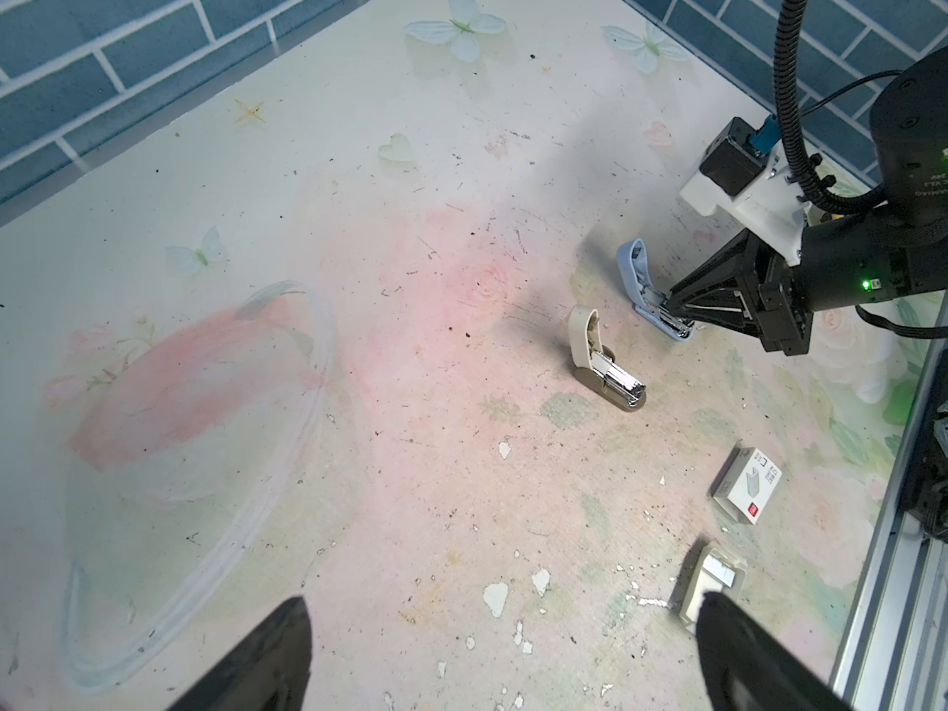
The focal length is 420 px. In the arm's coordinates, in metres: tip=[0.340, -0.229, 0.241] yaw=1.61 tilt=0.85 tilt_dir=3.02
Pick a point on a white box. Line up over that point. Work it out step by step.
White box: at (750, 481)
Going straight down, the gripper lands at: (439, 567)
Offset right in the image ≈ 0.253 m
Offset up in the image ≈ 0.058 m
Image right, in the arm's axes = (cos(yaw), sin(yaw)) = (cos(1.61), sin(1.61)) = (-0.039, 0.999)
Image up, in the arm's axes = (-sin(yaw), cos(yaw)) = (-0.999, -0.039)
Move = offset right · image right + offset up · image up = 0.253 · (-0.039, 0.999) + 0.058 · (-0.999, -0.039) = (-0.068, 0.250) m
Target = tip + move = (0.340, -0.229) + (-0.068, 0.250) = (0.272, 0.021) m
Distance to move = √((-0.068)² + 0.250²) = 0.259 m
Lined up before the move (within 0.02 m)? 0.259 ≥ 0.02, so no
